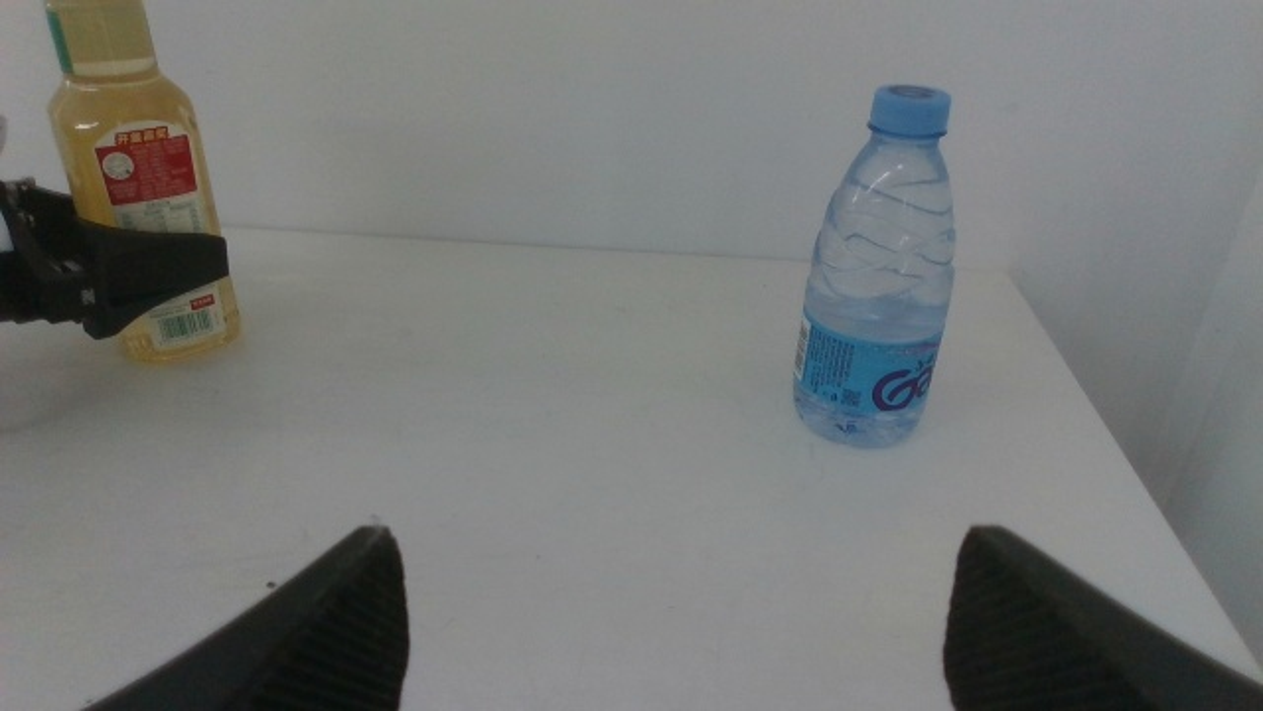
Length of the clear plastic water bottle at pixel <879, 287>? 16.3 centimetres
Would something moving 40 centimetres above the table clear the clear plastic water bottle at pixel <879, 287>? yes
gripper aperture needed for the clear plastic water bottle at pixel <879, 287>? 6.1 centimetres
